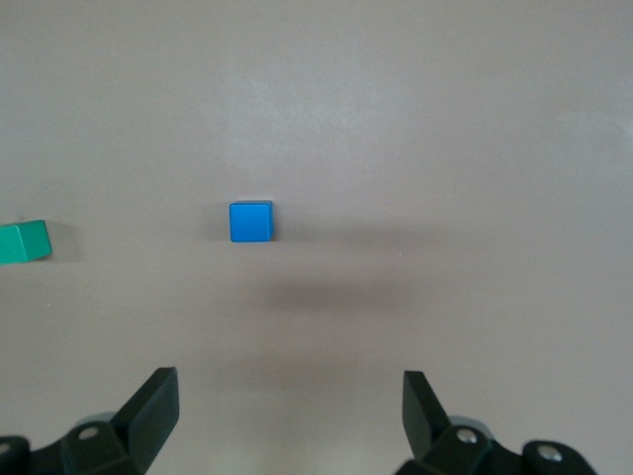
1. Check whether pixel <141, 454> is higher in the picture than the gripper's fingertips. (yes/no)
No
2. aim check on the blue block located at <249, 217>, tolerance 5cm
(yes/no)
No
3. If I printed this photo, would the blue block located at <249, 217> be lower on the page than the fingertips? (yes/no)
No
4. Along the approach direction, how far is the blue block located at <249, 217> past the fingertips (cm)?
33.5
